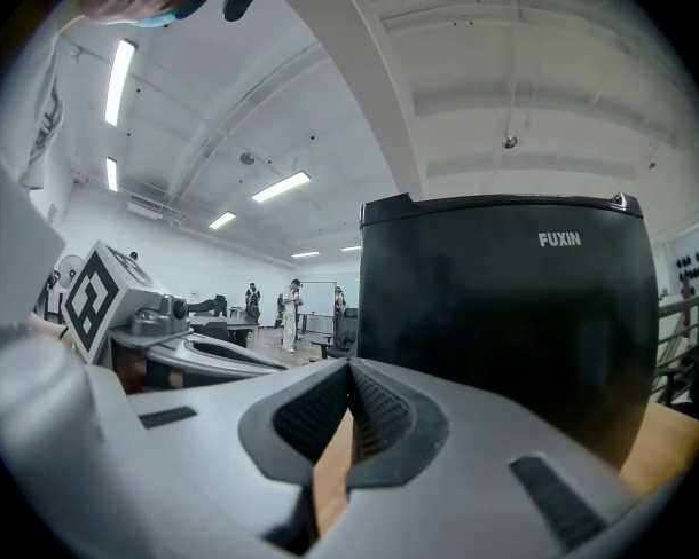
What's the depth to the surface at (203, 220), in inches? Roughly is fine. Looks like 179 in.
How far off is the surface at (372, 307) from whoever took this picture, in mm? It's about 182 mm away.
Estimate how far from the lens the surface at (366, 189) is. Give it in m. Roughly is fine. Close to 3.85 m.
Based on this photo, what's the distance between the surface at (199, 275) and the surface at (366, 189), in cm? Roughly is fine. approx 566 cm
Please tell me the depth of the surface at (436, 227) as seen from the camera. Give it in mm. It's roughly 163 mm from the lens.
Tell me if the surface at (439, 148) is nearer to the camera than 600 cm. yes
